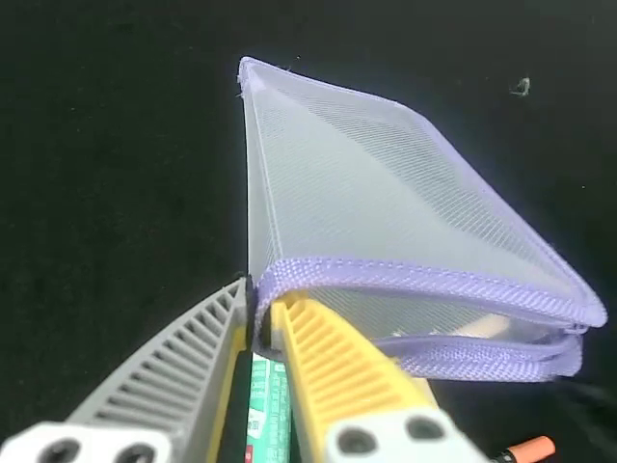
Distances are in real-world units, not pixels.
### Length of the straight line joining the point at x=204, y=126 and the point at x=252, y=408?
~16.7 cm

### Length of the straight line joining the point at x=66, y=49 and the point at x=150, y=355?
~25.7 cm

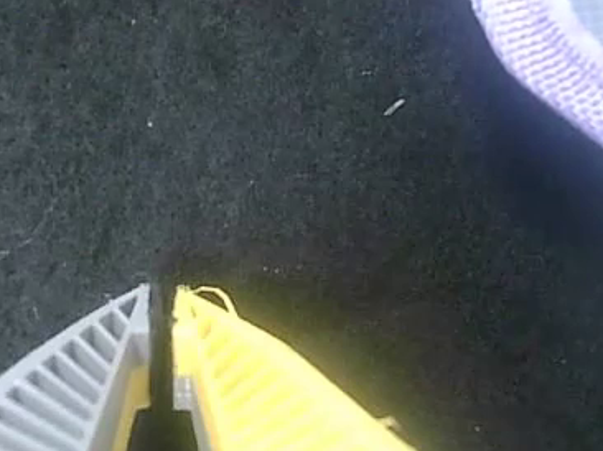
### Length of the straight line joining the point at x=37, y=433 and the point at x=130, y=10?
~8.3 cm

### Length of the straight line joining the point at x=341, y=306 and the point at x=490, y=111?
~4.7 cm

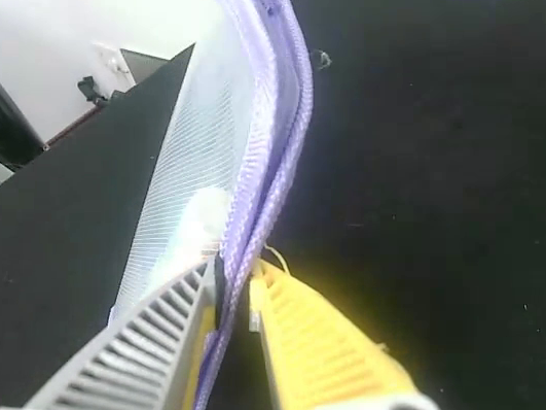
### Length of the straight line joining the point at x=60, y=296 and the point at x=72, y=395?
~29.7 cm

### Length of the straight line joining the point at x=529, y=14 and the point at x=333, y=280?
~34.2 cm

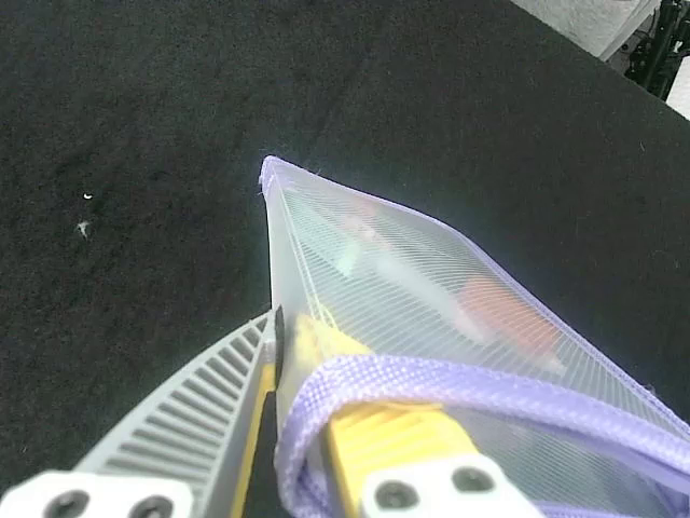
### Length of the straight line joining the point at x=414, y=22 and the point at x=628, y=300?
~22.3 cm

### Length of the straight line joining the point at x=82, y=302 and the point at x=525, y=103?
~29.0 cm

